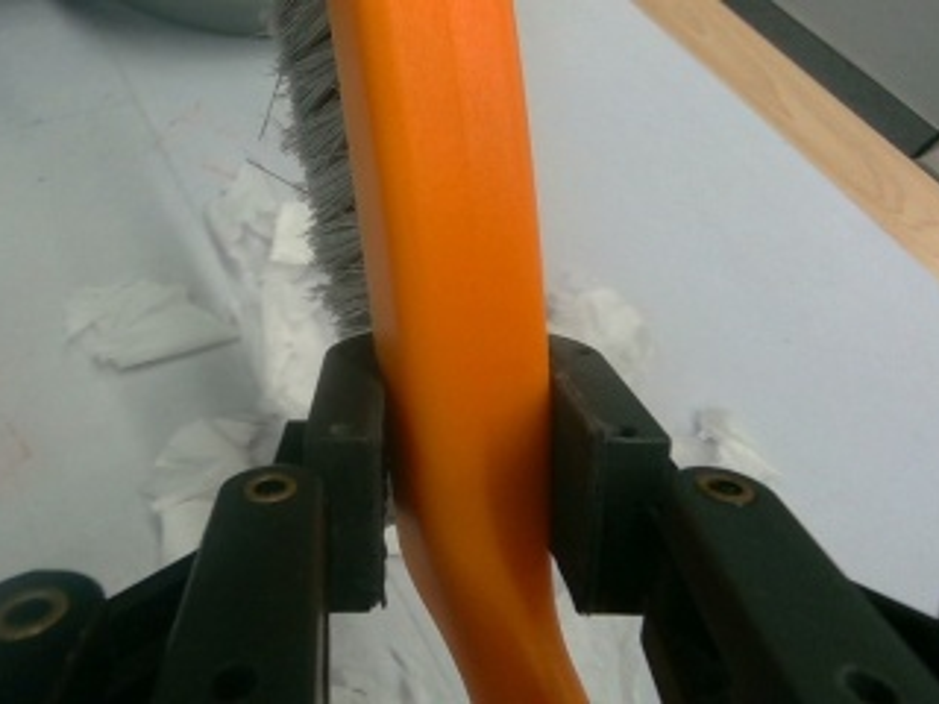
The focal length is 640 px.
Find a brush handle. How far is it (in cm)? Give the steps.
Pixel: (447, 265)
Edges: (382, 362), (548, 339)
Size in the image = sqrt((548 - 382)**2 + (362 - 339)**2) = 168 px
True size ~ 2.3 cm
Depth = focal length * true size / size in the image = 640 * 2.3 / 168 = 8.8 cm
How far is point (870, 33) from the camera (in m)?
1.397
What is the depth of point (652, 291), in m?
0.276
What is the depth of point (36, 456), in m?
0.207
